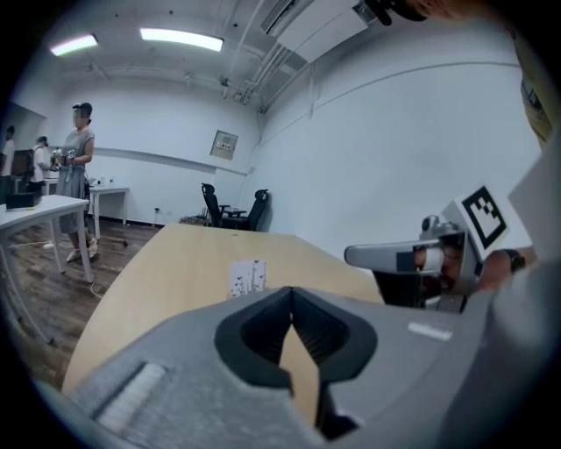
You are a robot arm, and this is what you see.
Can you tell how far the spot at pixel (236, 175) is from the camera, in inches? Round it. About 99 inches
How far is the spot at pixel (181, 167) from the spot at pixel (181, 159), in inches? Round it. About 7 inches
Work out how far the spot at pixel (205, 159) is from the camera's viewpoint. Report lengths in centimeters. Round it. About 214 centimeters
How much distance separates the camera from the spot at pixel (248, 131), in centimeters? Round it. About 236 centimeters
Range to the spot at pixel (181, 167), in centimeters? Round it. About 201 centimeters
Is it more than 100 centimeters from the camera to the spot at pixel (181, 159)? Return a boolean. True
